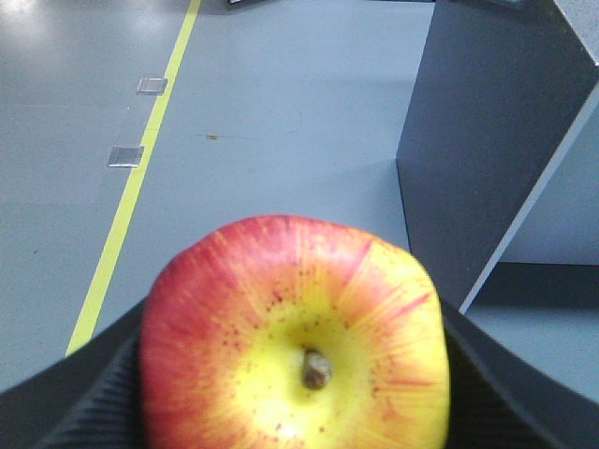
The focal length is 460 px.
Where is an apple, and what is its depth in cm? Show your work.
Pixel: (292, 329)
Opposite edges: (140, 332), (443, 332)
Apparent size = 443 - 140 = 303 px
Actual size ≈ 6.4 cm
Depth = focal length * actual size / apparent size = 460 * 6.4 / 303 = 9.7 cm
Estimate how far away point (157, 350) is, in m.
0.094
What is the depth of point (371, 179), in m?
1.705
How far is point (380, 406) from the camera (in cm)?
9.2
